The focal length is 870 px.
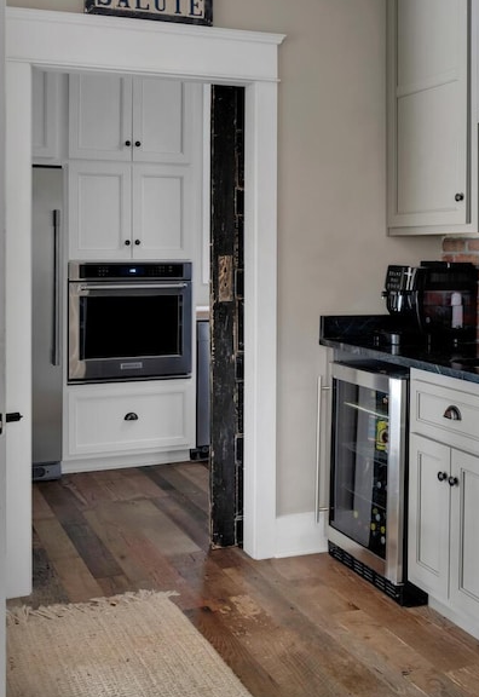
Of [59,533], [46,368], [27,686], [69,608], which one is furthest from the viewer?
[46,368]

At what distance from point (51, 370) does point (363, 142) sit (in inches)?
85.1

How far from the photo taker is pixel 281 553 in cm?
371

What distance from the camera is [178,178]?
4984mm

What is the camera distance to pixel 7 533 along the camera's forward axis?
10.7 feet

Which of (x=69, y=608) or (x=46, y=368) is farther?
(x=46, y=368)

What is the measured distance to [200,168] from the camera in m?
5.05

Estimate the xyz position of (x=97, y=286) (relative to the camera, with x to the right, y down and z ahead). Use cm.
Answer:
(-79, -35, 485)

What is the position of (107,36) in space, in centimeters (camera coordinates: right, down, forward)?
(-50, -118, 322)

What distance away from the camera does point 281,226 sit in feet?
11.8

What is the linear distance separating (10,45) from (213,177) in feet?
3.16

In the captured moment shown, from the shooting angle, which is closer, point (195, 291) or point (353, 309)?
point (353, 309)

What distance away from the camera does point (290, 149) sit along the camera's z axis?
3568 millimetres

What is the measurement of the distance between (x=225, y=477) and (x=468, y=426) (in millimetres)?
1266

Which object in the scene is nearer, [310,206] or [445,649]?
[445,649]

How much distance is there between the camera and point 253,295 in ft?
11.7

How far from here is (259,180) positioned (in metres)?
3.51

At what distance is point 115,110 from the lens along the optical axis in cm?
479

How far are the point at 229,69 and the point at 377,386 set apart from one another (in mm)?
1374

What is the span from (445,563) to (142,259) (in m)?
2.65

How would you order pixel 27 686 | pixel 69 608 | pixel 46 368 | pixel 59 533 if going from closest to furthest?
1. pixel 27 686
2. pixel 69 608
3. pixel 59 533
4. pixel 46 368

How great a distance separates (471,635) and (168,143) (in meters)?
3.13

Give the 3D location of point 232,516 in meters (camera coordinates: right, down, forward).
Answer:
(-0.03, 0.70, 3.78)
